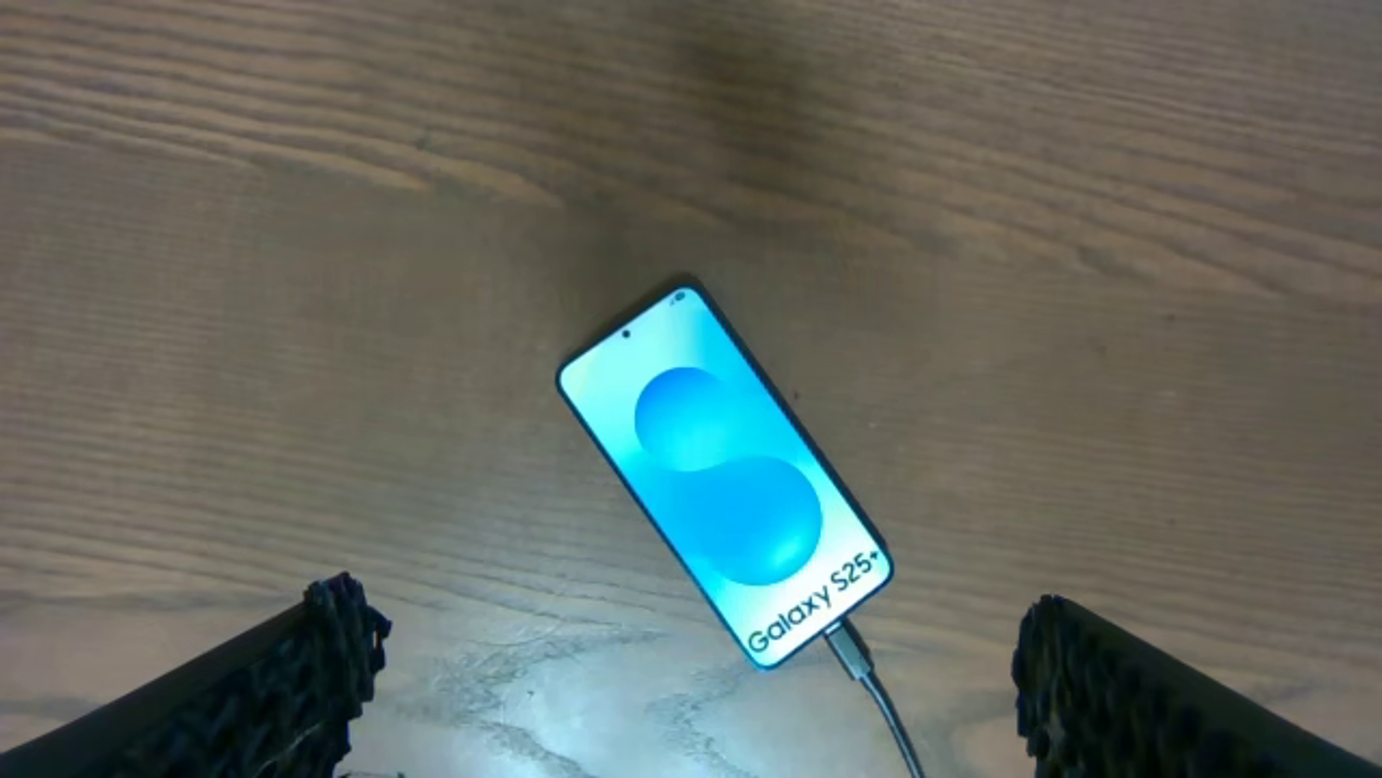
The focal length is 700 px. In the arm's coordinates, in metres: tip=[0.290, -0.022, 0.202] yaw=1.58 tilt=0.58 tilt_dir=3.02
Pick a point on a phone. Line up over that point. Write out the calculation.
Phone: pixel (724, 508)
Spot straight below the gripper: (652, 527)
Gap right in the picture ≈ 0.030 m
Gap up in the picture ≈ 0.009 m
Picture right, in the arm's axes = (cos(yaw), sin(yaw)) = (cos(1.58), sin(1.58)) = (-0.009, 1.000)
Picture up, in the arm's axes = (-sin(yaw), cos(yaw)) = (-1.000, -0.009)
Move = gap right × picture right + gap up × picture up = 0.030 × (-0.009, 1.000) + 0.009 × (-1.000, -0.009) = (-0.009, 0.030) m
New position = tip + move = (0.290, -0.022) + (-0.009, 0.030) = (0.281, 0.008) m
Distance to move = √((-0.009)² + 0.030²) = 0.031 m
Lined up already (within 0.02 m)? 0.031 ≥ 0.02, so no
